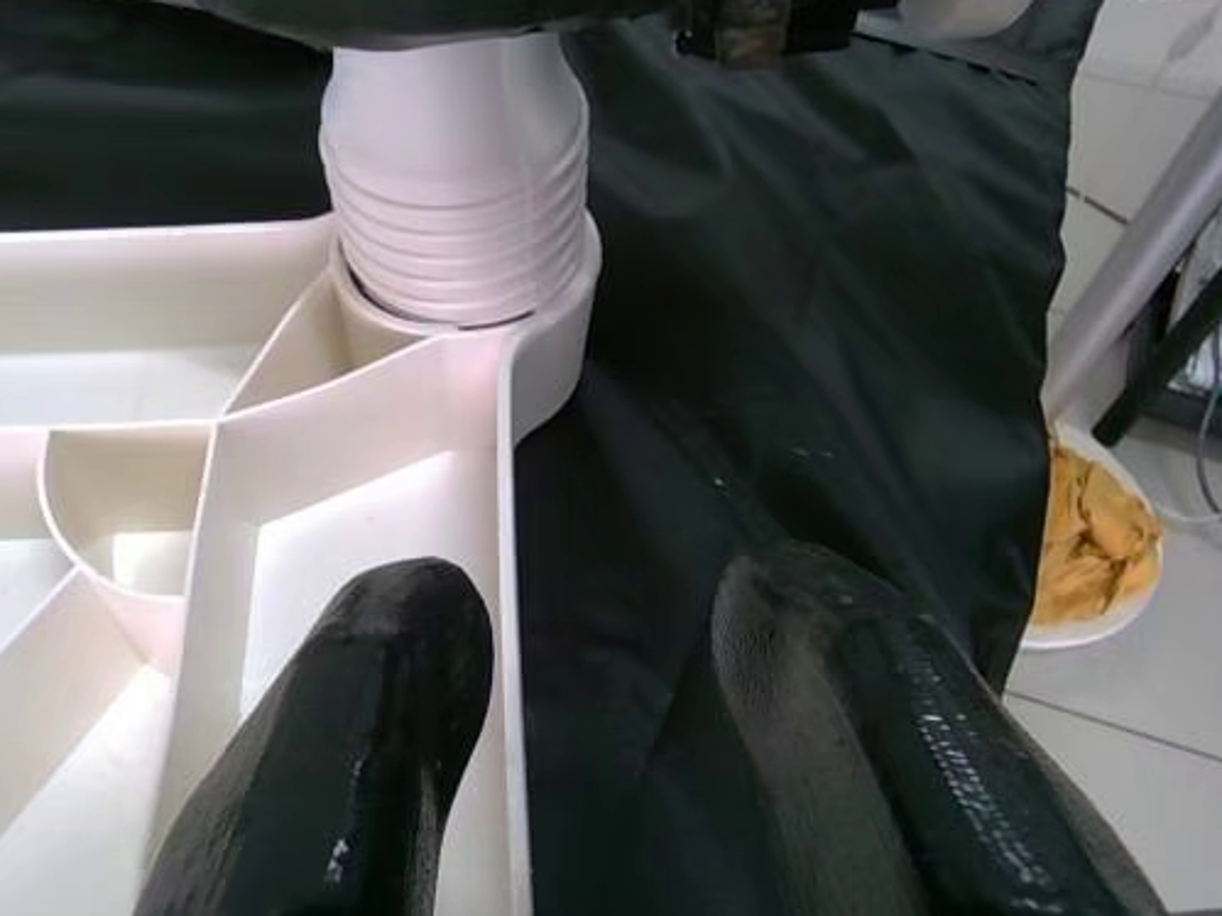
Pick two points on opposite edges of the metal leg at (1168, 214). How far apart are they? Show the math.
Physical span ≈ 4.2 cm
Edges: (1146, 199), (1196, 234)
Span in pixels = sqrt((1196 - 1146)^2 + (234 - 199)^2) = 61 px
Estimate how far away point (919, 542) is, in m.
0.218
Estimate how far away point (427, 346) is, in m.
0.194
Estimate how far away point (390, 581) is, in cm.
9.3
